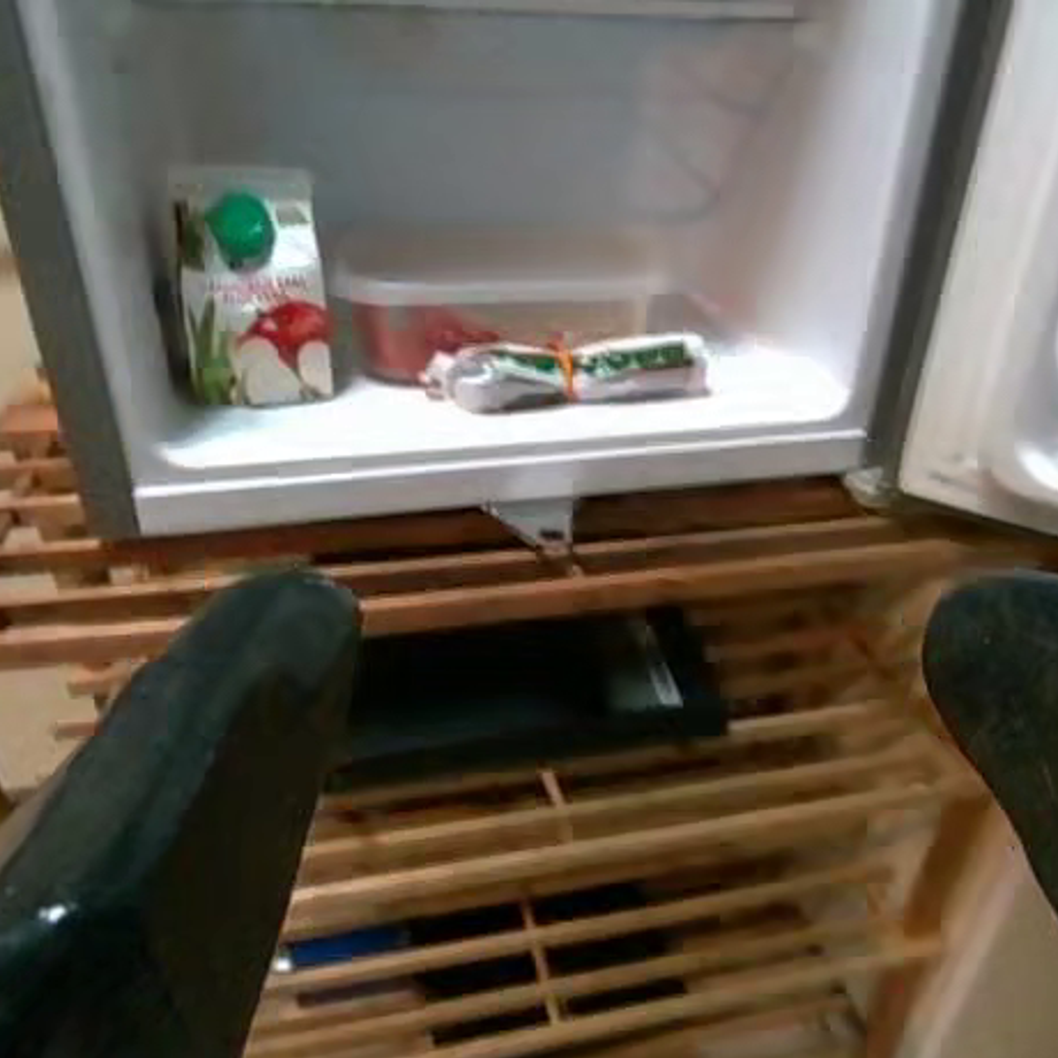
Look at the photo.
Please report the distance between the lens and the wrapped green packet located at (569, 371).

Around 484 millimetres.

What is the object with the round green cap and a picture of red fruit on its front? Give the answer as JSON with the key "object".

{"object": "juice carton"}

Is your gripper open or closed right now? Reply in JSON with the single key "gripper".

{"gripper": "open"}

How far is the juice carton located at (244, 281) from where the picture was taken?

Around 438 millimetres.

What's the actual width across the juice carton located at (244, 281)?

Around 67 millimetres.

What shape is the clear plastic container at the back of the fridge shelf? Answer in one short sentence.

It is rectangular with rounded corners.

